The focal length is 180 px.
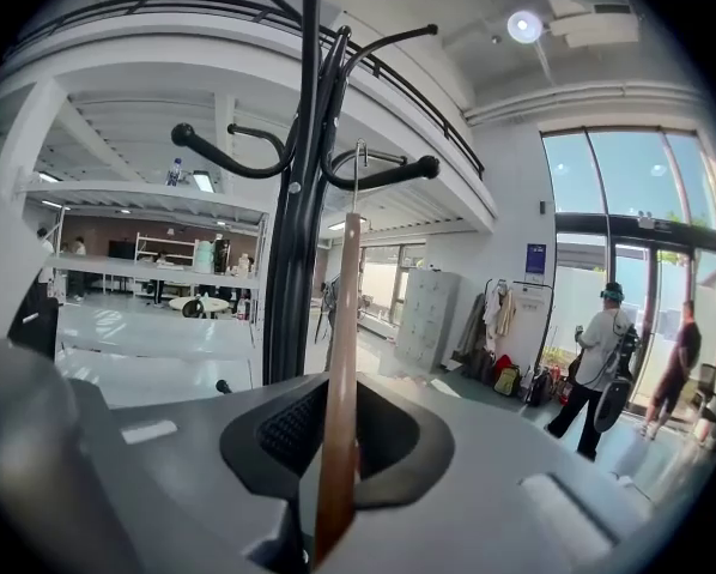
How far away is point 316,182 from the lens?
0.173 meters

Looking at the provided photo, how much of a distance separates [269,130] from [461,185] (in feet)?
7.036

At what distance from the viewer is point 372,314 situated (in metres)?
4.854

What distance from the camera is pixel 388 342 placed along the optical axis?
4.252 meters

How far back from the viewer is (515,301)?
2.260 meters

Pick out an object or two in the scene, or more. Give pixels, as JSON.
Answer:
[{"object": "hanger", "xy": [341, 379]}]

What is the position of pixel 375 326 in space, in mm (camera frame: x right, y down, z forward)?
(461, 1041, 4687)

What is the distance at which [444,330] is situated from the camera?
9.528 ft

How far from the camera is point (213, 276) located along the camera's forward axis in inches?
29.04

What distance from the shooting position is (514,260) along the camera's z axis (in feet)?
7.627

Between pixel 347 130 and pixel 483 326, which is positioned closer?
pixel 347 130

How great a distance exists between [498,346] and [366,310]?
10.822 feet

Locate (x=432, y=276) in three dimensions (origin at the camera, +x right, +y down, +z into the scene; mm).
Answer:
(1285, -184, 2989)

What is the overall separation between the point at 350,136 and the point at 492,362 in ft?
10.403

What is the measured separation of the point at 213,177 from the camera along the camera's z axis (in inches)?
79.08

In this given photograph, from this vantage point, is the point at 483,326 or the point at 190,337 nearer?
the point at 190,337

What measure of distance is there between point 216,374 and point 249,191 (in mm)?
2879

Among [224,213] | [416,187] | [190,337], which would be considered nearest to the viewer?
[190,337]
